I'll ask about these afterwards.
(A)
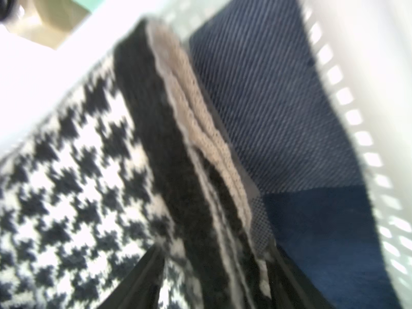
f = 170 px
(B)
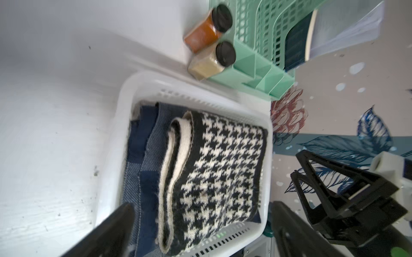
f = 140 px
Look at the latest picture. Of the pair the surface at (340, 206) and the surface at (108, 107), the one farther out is the surface at (108, 107).
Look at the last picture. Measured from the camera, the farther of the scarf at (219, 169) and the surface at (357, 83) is the surface at (357, 83).
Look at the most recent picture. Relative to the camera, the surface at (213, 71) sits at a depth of 29.4 centimetres.
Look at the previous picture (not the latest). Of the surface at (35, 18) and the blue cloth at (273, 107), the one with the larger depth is the surface at (35, 18).
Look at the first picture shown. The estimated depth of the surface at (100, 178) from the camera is 10.2 centimetres.
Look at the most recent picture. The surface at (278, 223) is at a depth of 8.7 centimetres.
